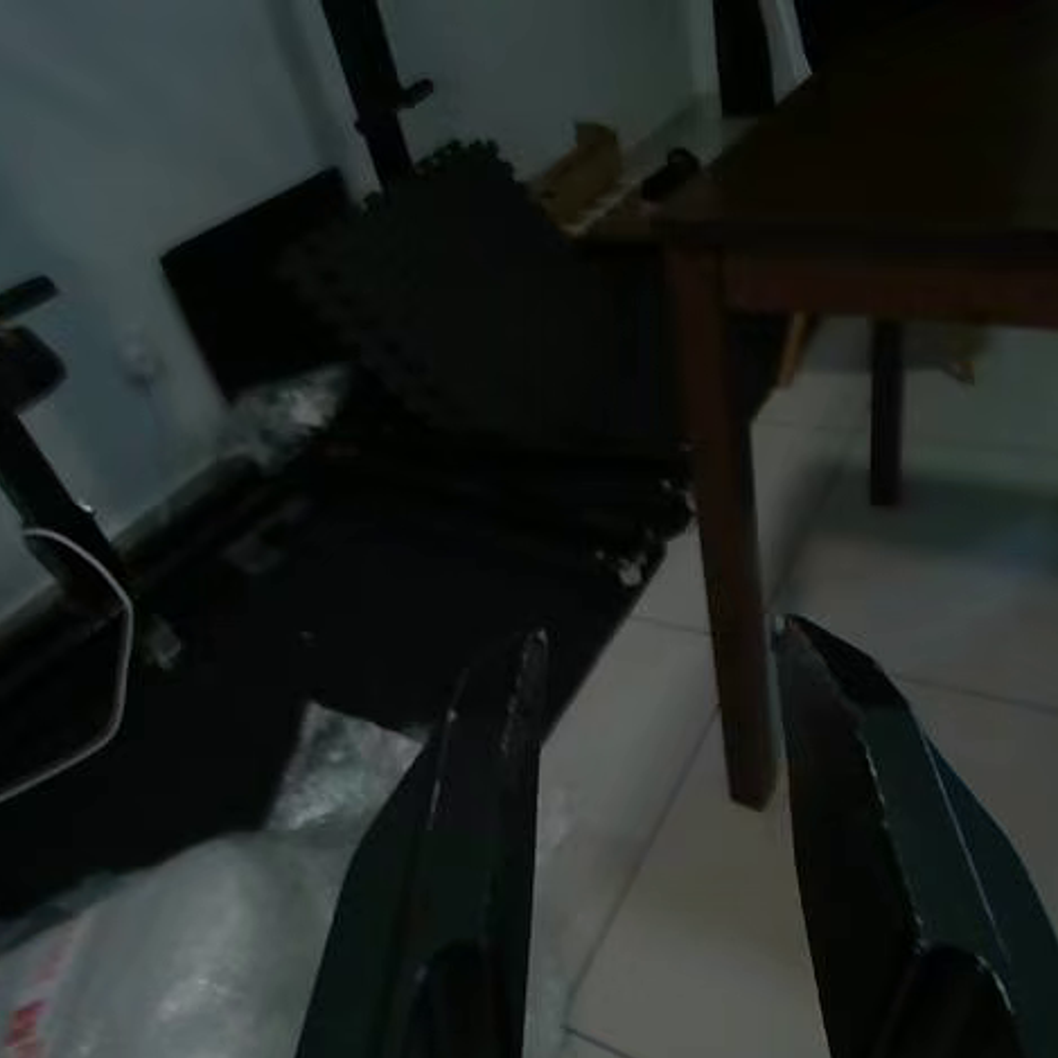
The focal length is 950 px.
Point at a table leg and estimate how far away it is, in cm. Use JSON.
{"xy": [695, 276], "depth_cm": 69.9}
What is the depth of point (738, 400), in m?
0.780
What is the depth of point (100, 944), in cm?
72.1
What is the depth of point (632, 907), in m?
1.014
